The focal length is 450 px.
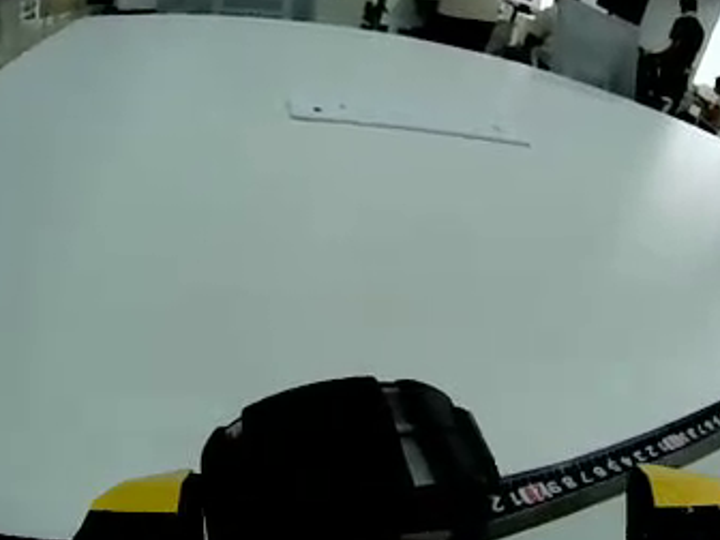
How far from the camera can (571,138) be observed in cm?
57.1

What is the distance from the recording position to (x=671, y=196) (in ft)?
1.652

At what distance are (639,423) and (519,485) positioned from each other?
0.097 meters

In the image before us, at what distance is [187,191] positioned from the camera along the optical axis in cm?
30.9

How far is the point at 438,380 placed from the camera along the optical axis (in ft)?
0.728

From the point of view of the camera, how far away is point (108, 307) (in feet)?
0.714

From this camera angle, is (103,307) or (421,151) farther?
(421,151)

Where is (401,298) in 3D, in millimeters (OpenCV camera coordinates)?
(24, 17, 263)

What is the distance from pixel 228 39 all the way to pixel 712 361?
0.745 meters

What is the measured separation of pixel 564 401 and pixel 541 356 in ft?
0.108

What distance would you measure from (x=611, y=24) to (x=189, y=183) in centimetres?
185.2

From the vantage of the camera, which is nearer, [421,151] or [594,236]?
[594,236]

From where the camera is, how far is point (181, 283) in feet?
0.792

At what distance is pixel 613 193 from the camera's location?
45.2cm

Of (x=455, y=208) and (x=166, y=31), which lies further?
(x=166, y=31)

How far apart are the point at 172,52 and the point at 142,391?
53.5 centimetres

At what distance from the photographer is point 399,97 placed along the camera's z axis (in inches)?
21.43

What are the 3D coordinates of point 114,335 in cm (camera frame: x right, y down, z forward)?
(-12.5, 3.3, 20.6)

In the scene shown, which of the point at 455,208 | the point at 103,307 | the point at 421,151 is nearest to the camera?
the point at 103,307

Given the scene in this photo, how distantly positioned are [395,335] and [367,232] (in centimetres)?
9.1

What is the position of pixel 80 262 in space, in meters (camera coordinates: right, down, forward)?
(-0.169, -0.003, 0.237)

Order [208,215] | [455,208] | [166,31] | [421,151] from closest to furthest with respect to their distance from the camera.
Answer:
[208,215] < [455,208] < [421,151] < [166,31]

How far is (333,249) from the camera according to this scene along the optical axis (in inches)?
11.33
